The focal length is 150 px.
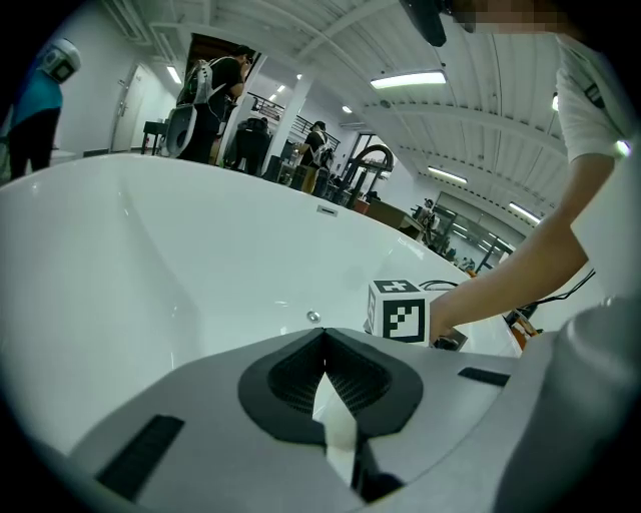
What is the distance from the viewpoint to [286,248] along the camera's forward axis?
54.7cm

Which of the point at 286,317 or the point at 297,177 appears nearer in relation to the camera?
the point at 297,177

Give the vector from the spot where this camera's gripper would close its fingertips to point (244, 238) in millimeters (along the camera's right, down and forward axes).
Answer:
(-245, -103, 334)

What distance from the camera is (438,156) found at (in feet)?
9.603

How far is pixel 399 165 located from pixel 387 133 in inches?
101.76

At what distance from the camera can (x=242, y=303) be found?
506 mm

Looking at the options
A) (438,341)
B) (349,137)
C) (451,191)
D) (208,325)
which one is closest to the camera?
(438,341)

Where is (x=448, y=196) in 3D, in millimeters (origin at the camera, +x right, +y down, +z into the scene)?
(4521, -2049, 4217)

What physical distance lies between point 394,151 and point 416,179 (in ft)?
5.909

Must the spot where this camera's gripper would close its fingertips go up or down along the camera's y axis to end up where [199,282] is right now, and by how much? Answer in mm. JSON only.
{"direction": "down", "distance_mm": 32}

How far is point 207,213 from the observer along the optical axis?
35.5cm

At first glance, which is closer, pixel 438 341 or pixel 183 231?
pixel 438 341

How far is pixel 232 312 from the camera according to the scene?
1.523 feet

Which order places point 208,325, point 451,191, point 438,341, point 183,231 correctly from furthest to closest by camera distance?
point 451,191
point 208,325
point 183,231
point 438,341

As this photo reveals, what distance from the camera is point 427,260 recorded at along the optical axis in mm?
836

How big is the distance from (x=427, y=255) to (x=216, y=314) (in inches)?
43.92

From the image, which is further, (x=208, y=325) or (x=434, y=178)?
(x=434, y=178)

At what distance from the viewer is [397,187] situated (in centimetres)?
531.9

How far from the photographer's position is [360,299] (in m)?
0.864

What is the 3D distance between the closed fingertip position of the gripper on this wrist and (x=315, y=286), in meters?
0.606

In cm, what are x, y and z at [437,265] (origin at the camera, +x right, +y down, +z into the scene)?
(71.8, 6.4, 79.4)

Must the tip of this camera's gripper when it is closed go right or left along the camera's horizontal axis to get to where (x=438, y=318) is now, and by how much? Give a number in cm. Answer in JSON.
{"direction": "right", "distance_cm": 15.2}

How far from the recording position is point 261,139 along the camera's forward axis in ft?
4.715

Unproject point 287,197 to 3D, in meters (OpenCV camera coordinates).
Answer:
(-0.108, -0.189, 0.479)

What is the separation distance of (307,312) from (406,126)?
13.392 ft

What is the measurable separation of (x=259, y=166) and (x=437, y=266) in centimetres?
209.6

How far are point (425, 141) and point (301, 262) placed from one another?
4.308 metres
